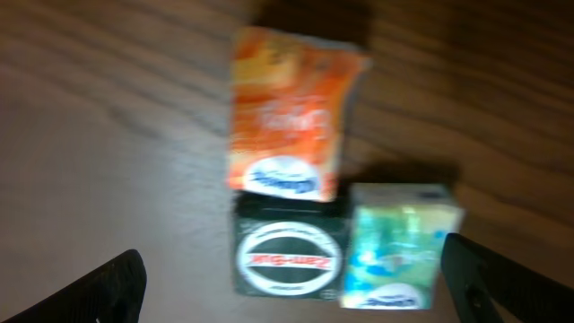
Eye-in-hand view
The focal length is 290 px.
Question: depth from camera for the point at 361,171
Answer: Its depth is about 16.5 centimeters.

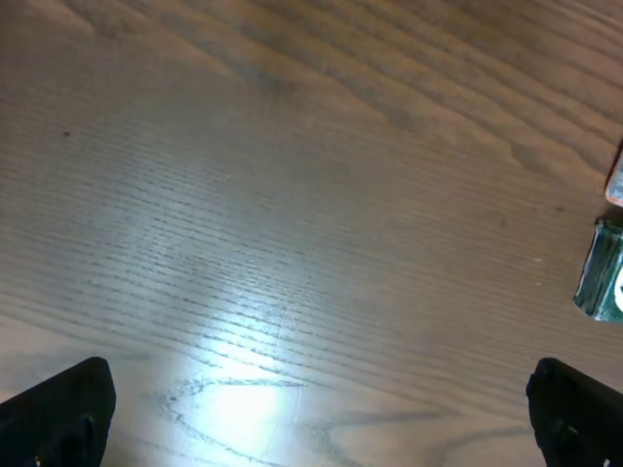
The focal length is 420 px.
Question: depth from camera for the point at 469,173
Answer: Its depth is about 25.6 centimeters.

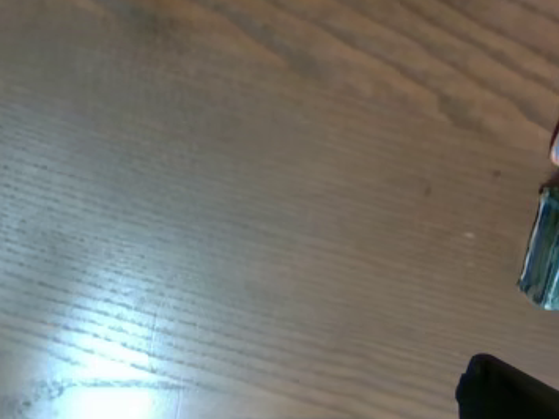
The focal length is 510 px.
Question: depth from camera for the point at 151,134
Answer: Its depth is about 24.1 centimeters.

